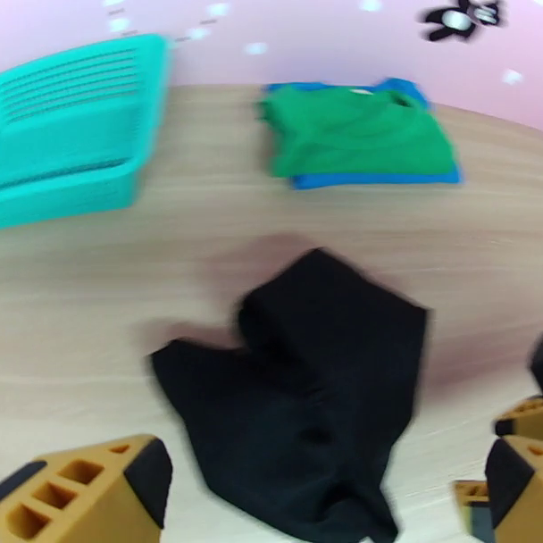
> Once the photo is flipped top to bottom, which side of the frame holds the folded green garment @ [355, 134], left or right?
Right
> If the folded blue shirt @ [378, 179] were pushed sideways toward the image's nearest edge, would it go left or right?
Right
